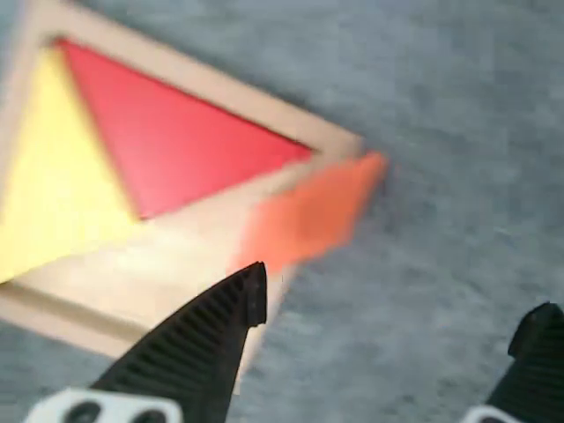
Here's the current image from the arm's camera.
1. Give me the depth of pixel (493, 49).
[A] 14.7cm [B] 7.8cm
A
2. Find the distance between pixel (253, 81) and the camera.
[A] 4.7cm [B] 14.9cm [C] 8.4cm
B
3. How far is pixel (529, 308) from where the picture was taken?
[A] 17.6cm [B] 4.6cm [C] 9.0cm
A
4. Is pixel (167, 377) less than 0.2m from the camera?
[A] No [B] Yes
B
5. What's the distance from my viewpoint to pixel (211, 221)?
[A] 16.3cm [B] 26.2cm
A
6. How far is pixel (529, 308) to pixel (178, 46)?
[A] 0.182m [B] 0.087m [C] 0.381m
A
